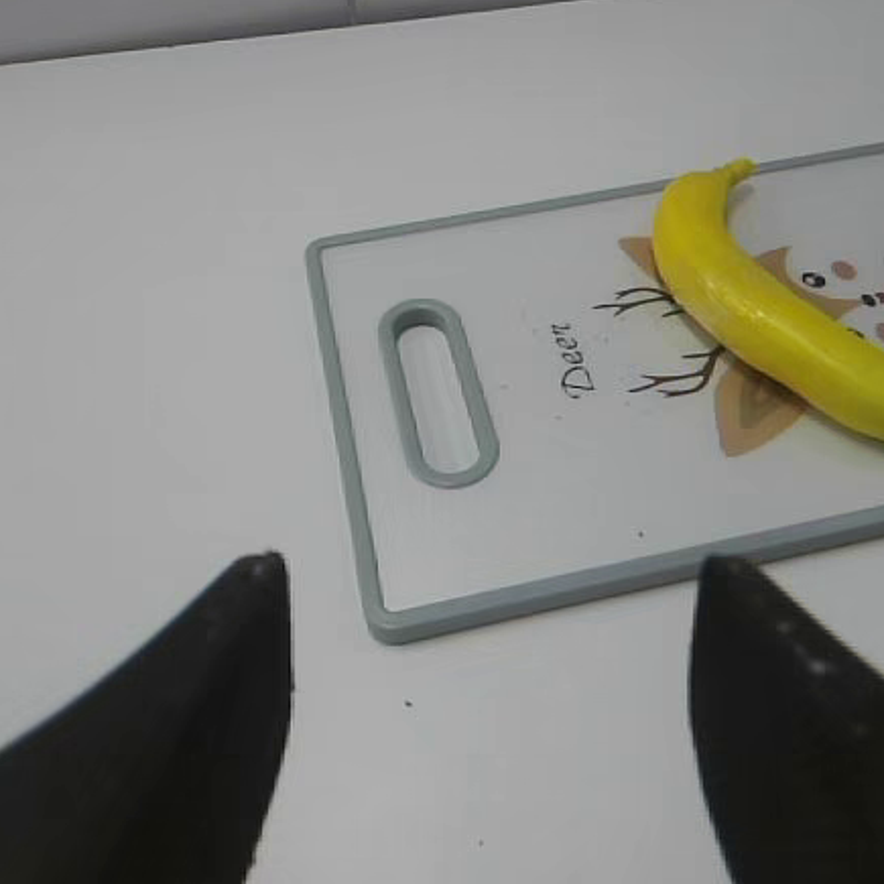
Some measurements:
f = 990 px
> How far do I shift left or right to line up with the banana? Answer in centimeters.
13 cm right.
